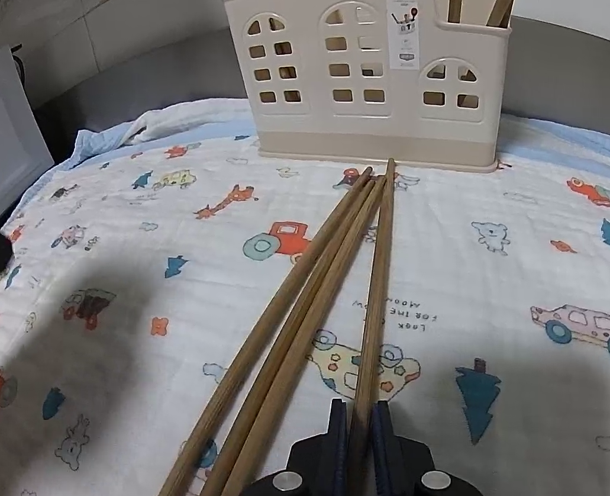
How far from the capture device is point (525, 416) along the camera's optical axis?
0.338 ft

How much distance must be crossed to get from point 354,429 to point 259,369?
4.9 centimetres

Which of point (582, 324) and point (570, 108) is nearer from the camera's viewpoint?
point (582, 324)

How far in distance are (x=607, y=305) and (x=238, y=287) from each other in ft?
0.615

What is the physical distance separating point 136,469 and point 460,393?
13.2 cm

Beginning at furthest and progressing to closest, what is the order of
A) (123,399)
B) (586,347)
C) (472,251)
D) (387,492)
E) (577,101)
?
(577,101)
(472,251)
(123,399)
(586,347)
(387,492)

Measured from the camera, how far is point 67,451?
12.6 cm

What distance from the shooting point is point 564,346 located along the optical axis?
12.1 centimetres

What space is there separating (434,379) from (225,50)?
0.382m

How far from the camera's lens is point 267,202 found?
9.54 inches

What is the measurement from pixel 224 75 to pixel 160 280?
27.6cm

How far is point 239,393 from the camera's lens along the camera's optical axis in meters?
0.136

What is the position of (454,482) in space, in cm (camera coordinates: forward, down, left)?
(6.4, 5.2, -3.3)

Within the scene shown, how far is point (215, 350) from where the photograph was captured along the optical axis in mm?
155

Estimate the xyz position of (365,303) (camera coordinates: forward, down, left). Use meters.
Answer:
(0.159, 0.025, -0.027)

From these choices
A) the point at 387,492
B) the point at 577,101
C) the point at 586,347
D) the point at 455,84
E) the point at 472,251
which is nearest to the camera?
the point at 387,492

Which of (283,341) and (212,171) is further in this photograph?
(212,171)

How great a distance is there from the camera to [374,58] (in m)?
0.212

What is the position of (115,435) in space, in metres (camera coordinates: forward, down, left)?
(0.129, 0.076, 0.087)

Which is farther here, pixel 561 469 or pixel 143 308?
pixel 143 308

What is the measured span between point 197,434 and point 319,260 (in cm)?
10.1

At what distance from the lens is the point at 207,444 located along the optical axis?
4.72 inches

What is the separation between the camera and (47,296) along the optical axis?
0.221 meters
